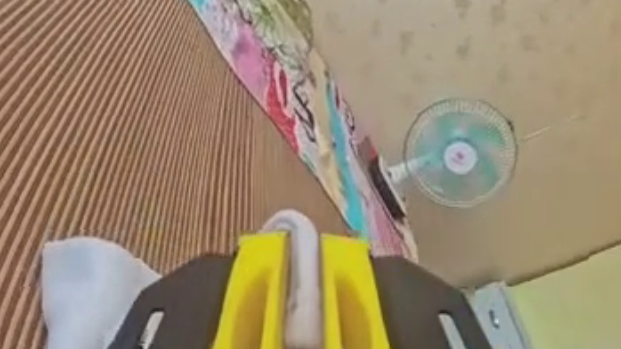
the fan observed depth	1.8m
the fan - width	0.4m
